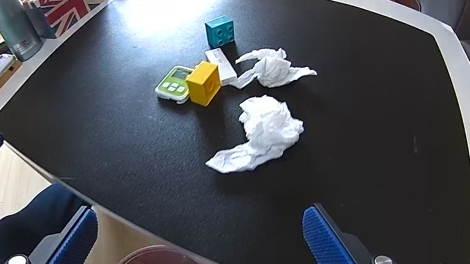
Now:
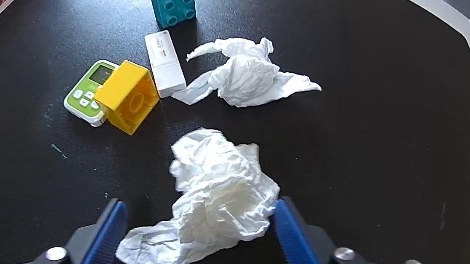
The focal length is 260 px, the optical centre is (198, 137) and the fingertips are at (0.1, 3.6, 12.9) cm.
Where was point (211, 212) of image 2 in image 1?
[265, 128]
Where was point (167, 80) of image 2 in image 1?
[225, 75]
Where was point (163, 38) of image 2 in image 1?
[217, 53]
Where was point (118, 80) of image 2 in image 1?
[200, 71]
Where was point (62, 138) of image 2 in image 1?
[156, 112]
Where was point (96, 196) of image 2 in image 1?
[188, 140]
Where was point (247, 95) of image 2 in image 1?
[274, 79]
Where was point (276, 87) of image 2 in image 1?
[289, 76]
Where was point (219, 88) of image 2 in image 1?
[258, 75]
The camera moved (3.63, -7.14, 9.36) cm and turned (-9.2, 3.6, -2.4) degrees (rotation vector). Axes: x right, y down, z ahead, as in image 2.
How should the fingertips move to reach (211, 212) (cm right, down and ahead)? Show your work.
In image 1: (265, 128)
Lens distortion: small
Corrected for the turn = (265, 128) rotated by (9.2, -3.6, 2.4) degrees = (250, 89)
Shift in y = 89 - 212 = -123 px
Pixels from centre = 89 - 137 = -48 px
Depth = (focal length * move down - pixels from centre * move ahead) / shift = (260 * (-7.14) - (-48) * 9.36) / (-123) = (-1856.4 - (-449.28)) / (-123) = -1407.12 / (-123) = 11.4 cm
Right of the camera = (x - centre x) * depth / focal length = (211 - 198) * 11.4 / 260 = 0.6 cm
Down from the camera = (y - centre y) * depth / focal length = (212 - 137) * 11.4 / 260 = 3.3 cm
Offset = (right, down, depth) - fingertips = (0.6, 3.3, 11.4) - (0.1, 3.6, 12.9) = (0.5, -0.3, -1.5) cm
Would the fingertips close on that exact spot? yes
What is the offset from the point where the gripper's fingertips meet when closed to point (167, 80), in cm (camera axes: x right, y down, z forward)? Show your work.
In image 1: (225, 75)
Lens distortion: small
Corrected for the turn = (225, 75) rotated by (9.2, -3.6, 2.4) degrees = (213, 30)
Shift in y = 30 - 80 = -50 px
Pixels from centre = 30 - 137 = -107 px
Depth = (focal length * move down - pixels from centre * move ahead) / shift = (260 * (-7.14) - (-107) * 9.36) / (-50) = (-1856.4 - (-1001.52)) / (-50) = -854.88 / (-50) = 17.1 cm
Right of the camera = (x - centre x) * depth / focal length = (167 - 198) * 17.1 / 260 = -2.0 cm
Down from the camera = (y - centre y) * depth / focal length = (80 - 137) * 17.1 / 260 = -3.7 cm
Offset = (right, down, depth) - fingertips = (-2.0, -3.7, 17.1) - (0.1, 3.6, 12.9) = (-2.1, -7.3, 4.2) cm
Would the fingertips close on that exact spot? no
